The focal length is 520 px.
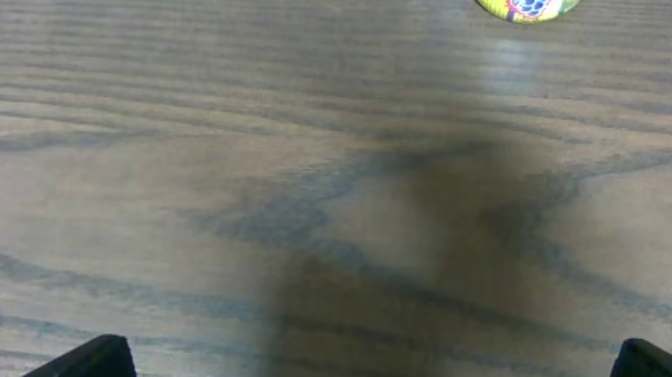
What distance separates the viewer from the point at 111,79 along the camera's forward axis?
241 millimetres

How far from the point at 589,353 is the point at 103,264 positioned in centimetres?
18.8

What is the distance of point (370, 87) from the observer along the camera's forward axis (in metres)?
0.23

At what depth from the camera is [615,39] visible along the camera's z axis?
220 mm

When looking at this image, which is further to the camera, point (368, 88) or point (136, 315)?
point (368, 88)

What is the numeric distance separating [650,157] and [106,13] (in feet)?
0.83

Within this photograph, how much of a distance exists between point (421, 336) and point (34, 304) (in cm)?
15.1

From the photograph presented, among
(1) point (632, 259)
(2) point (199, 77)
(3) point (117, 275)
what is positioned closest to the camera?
(1) point (632, 259)

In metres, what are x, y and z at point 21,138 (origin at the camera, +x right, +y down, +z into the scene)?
(-0.138, -0.022, 0.236)

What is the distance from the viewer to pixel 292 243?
20.6cm

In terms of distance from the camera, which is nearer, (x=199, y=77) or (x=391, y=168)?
(x=391, y=168)

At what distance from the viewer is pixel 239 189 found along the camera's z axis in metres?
0.22

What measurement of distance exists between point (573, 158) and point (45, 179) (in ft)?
0.72

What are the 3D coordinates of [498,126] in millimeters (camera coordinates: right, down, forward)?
(68, -26, 212)

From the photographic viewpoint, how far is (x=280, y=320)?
0.20m

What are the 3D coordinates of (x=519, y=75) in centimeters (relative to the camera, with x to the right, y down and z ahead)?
(7.9, -4.9, 21.9)

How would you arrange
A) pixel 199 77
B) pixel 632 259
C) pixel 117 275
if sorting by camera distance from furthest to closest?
pixel 199 77
pixel 117 275
pixel 632 259

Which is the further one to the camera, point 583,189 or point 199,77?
point 199,77

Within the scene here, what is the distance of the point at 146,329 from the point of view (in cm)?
20.1

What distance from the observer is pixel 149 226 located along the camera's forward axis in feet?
0.71

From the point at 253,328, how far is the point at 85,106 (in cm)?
12.7

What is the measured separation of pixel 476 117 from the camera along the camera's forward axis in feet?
0.71

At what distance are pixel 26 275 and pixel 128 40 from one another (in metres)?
0.11
